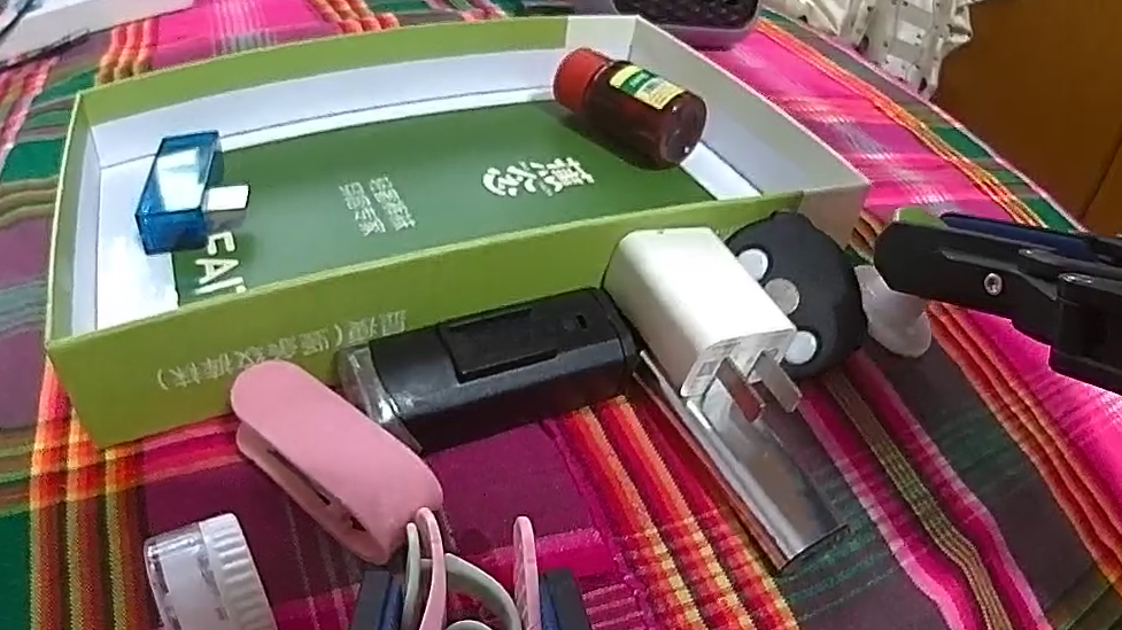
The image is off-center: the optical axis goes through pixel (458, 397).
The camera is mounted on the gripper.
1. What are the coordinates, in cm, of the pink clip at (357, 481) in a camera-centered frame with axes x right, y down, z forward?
[-1.9, 1.4, 13.2]
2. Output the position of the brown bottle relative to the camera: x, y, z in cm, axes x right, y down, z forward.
[6.0, -11.2, 23.7]
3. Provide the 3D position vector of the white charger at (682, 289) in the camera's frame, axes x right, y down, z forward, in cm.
[5.2, -2.8, 15.8]
